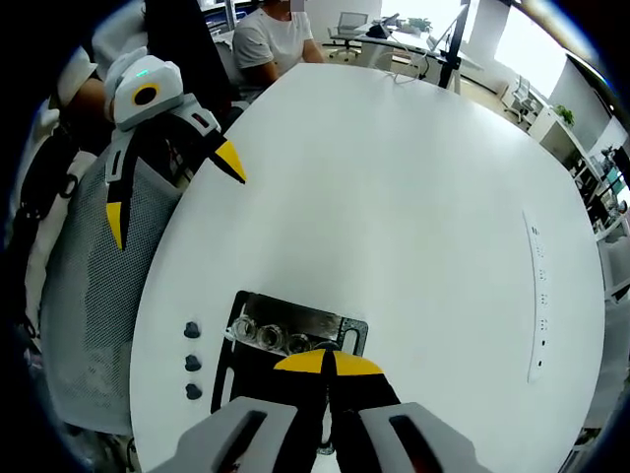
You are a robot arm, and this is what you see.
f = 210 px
What is the true 3D distance from the vials near (267,336) to the point at (466,194)? I need it in m. Answer in a sentence. The Euclidean distance from the vials near (267,336) to the point at (466,194) measures 0.322 m.
Which one is more in the foreground, the point at (376,104) or the point at (456,307)? Answer in a sentence. Out of the point at (376,104) and the point at (456,307), closest to the camera is the point at (456,307).
i need the depth for the point at (374,319)
I need it in m. Answer in a sentence. From the viewpoint of this photo, the point at (374,319) is 0.199 m away.
For this image, determine the depth of the vials near (267,336). I need it in m. Answer in a sentence. Along the camera's viewing axis, the vials near (267,336) is 0.147 m out.
depth from camera for the point at (162,334)
I need it in m. Answer in a sentence. The z-distance from the camera to the point at (162,334) is 0.188 m.
The point at (466,194): less than 0.2 m from camera? no
